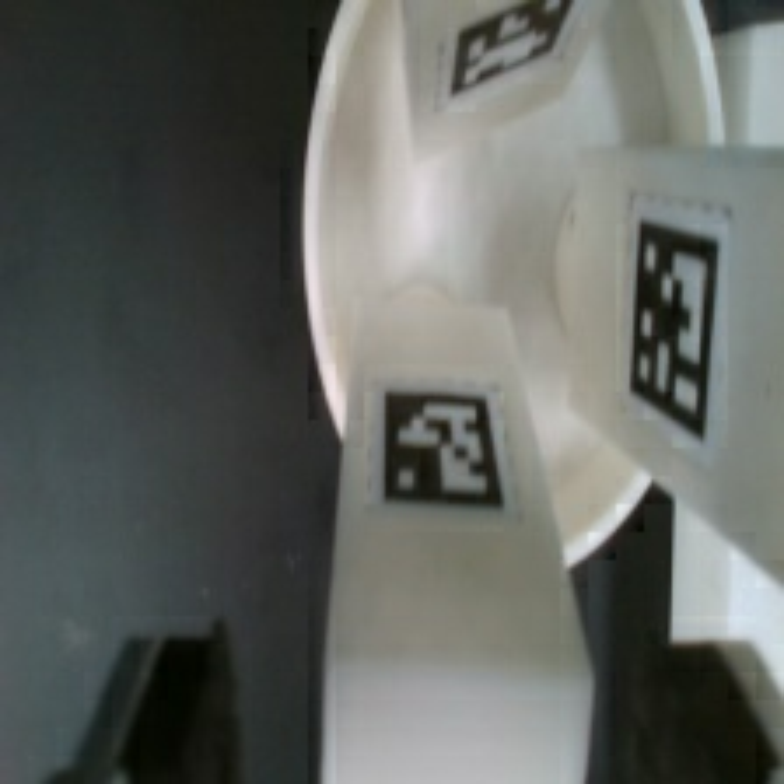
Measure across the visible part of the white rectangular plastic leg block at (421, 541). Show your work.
Actual size ≈ 3.5 cm
Endpoints: (341, 539), (558, 547)
Size in the image = sqrt((558 - 341)^2 + (547 - 539)^2) = 217 px
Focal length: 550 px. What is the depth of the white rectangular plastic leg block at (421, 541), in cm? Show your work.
Depth = focal length * actual size / size in the image = 550 * 3.5 / 217 = 8.9 cm
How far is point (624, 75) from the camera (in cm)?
15.1
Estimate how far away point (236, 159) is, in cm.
16.2
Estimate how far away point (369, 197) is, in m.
0.155
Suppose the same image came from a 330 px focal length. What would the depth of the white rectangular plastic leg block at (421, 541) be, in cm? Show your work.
Depth = focal length * actual size / size in the image = 330 * 3.5 / 217 = 5.3 cm
